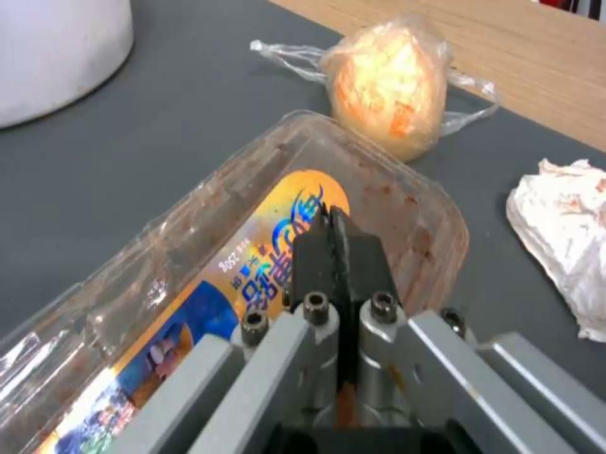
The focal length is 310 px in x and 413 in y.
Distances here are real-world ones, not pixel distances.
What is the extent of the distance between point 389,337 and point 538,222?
0.464 ft

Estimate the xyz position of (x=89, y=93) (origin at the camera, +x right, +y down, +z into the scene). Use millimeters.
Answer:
(-173, -80, 246)

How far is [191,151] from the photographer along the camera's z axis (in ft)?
0.730

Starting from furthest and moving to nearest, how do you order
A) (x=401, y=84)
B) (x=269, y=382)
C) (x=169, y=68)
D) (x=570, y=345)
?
1. (x=169, y=68)
2. (x=401, y=84)
3. (x=570, y=345)
4. (x=269, y=382)

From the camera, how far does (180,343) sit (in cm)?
11.3

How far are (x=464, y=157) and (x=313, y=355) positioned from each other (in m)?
0.191

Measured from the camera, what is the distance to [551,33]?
0.361m

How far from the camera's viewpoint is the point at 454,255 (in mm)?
171

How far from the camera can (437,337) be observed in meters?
0.073

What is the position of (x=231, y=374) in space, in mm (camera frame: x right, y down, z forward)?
(-17, 27, 74)

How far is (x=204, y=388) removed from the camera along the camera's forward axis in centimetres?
6.5

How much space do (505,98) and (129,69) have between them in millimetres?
340

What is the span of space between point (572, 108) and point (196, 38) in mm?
358

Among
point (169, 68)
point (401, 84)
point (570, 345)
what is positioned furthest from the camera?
point (169, 68)

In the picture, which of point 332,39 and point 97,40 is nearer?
point 97,40

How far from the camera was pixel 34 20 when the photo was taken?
0.191 metres

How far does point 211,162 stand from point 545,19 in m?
0.433

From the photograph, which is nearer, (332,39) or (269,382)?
(269,382)

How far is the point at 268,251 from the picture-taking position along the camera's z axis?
0.441 ft

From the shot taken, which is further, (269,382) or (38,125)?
(38,125)

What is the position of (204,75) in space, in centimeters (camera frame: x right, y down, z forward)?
(-8.8, -10.1, 27.4)

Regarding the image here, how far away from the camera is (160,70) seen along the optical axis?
0.892 feet

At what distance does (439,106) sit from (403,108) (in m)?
0.026
